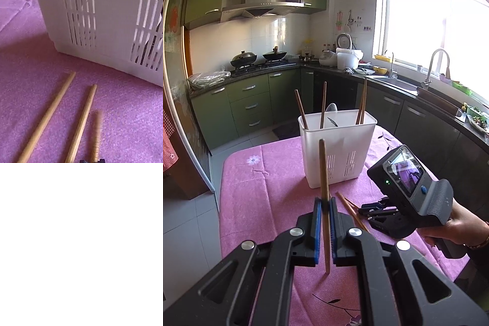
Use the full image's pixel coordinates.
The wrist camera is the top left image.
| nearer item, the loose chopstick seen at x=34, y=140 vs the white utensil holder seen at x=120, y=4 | white utensil holder |
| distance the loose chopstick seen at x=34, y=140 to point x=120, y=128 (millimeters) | 68 |
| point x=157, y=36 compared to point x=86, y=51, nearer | point x=157, y=36 |
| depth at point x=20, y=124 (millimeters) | 143 |
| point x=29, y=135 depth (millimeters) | 136 |
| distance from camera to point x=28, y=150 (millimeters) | 127 |
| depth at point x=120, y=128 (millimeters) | 133 |
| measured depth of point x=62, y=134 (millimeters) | 135 |
